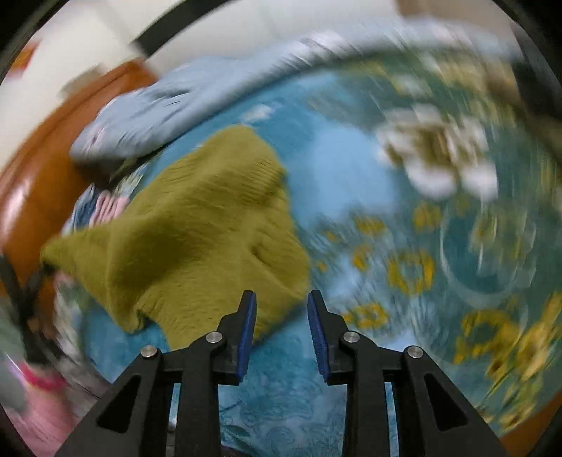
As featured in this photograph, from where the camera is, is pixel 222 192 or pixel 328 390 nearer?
pixel 328 390

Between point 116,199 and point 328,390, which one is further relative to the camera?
point 116,199

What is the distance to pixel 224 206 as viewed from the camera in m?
0.207

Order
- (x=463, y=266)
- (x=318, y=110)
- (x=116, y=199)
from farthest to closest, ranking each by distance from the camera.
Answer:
(x=116, y=199) > (x=318, y=110) > (x=463, y=266)

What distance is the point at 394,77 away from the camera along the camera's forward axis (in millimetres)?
279

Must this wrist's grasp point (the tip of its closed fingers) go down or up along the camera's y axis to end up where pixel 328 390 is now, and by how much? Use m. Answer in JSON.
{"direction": "down", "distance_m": 0.068}

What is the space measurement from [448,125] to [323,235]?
0.732ft

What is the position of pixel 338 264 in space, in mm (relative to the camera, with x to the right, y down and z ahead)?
(47, 19, 167)

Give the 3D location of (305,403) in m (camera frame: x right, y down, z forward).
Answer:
(0.018, 0.117, 0.122)

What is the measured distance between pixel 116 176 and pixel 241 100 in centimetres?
70.5

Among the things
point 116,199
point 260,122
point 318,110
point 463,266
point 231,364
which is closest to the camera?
point 231,364

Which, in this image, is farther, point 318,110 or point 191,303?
point 318,110

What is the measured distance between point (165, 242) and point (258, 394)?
16.8 centimetres

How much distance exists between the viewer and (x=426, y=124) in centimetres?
19.5

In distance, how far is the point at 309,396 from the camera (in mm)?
124

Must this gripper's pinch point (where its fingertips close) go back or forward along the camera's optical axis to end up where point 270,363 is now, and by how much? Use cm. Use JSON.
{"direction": "forward", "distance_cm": 2.1}

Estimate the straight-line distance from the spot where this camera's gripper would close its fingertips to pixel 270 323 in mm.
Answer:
44

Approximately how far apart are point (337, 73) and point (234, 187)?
1.350 ft

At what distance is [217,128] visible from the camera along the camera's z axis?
46.9 cm

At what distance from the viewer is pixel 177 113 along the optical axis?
58.5 cm

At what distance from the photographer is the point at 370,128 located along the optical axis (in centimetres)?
23.1

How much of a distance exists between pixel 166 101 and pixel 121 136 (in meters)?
0.279

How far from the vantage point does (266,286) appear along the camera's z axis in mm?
169

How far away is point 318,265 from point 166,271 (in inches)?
6.31

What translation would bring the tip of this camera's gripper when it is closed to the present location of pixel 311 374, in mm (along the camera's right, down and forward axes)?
(21, 60, 4)

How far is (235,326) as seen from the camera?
88 mm

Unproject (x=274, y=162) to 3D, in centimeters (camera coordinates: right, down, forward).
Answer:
(-0.6, -8.5, 22.4)
